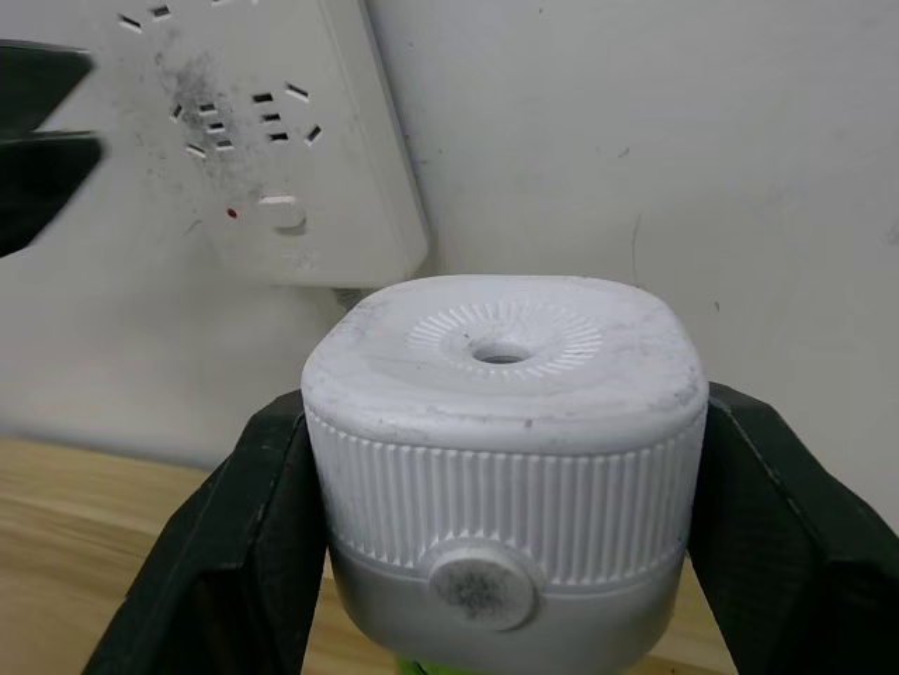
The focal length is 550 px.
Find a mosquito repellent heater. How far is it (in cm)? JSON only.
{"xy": [504, 436], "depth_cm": 6.1}
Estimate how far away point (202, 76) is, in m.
0.171
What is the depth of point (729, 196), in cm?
17.2
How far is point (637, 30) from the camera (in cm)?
15.2
